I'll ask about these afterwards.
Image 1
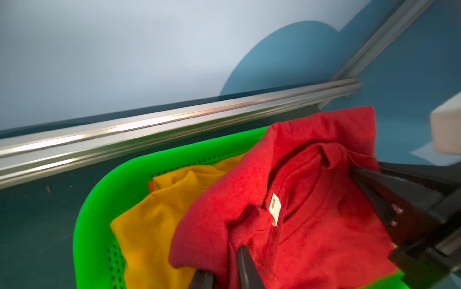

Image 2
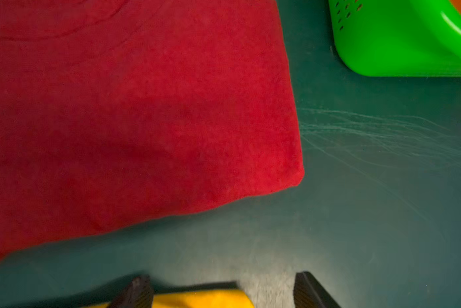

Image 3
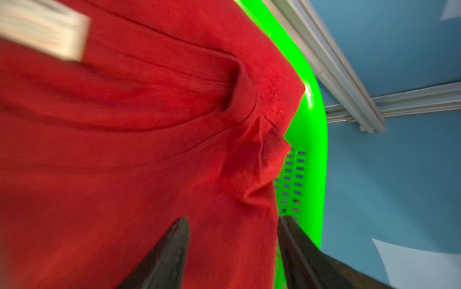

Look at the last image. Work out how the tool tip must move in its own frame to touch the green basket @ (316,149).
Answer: 8.9 cm right / 0.6 cm up / 8.3 cm forward
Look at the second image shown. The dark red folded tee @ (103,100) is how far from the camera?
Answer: 15.1 cm
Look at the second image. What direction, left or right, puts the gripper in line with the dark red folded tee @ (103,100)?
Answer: left
